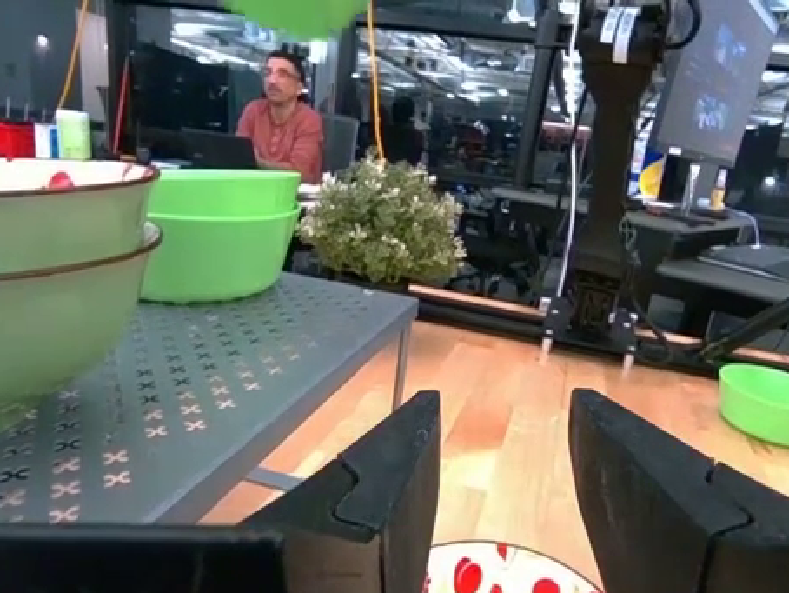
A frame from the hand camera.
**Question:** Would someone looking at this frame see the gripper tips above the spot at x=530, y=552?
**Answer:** yes

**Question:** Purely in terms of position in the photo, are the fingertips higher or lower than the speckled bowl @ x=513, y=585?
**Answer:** higher

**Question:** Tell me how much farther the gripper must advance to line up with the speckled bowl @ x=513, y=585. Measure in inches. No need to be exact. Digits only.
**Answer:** 4

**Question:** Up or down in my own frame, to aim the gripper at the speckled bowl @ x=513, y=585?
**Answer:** down

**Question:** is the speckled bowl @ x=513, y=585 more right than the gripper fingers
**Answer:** yes

